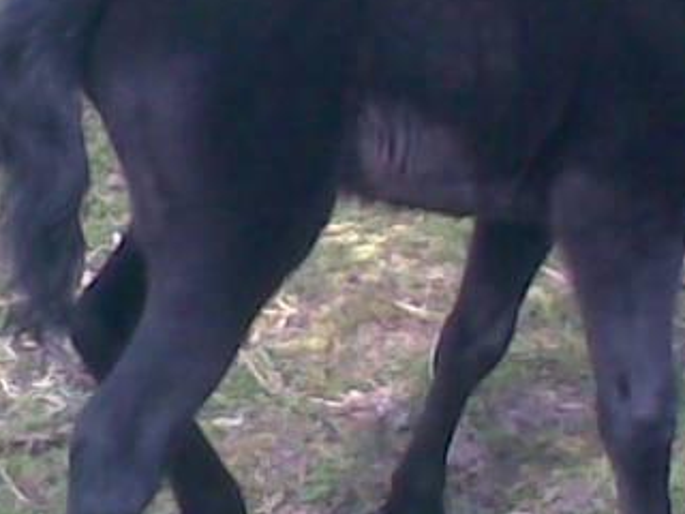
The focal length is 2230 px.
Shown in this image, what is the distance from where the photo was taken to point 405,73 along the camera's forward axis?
344 cm

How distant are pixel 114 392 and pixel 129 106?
432 millimetres

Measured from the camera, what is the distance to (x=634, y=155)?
3.51m

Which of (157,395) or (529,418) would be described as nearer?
(157,395)

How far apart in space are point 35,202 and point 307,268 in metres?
1.66

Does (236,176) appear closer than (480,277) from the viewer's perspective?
Yes

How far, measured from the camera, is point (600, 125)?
139 inches

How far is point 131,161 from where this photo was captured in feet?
11.2

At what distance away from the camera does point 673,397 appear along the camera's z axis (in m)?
3.60

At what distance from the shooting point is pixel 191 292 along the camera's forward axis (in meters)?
3.33

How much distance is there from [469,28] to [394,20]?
121 millimetres

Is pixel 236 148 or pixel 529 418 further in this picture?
pixel 529 418

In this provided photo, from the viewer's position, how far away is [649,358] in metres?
3.58

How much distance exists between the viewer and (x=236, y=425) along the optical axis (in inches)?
176

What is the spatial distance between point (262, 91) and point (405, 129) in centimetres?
27

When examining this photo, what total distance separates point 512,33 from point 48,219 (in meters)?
0.77

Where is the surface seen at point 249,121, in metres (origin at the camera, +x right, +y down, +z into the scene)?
(-0.14, -0.20, 3.33)

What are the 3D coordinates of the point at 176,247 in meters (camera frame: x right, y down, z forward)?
(-0.25, -0.01, 3.35)

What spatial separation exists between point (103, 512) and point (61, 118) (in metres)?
0.59

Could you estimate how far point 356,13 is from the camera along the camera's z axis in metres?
3.40

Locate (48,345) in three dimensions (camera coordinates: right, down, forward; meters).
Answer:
(-0.53, 0.16, 4.02)
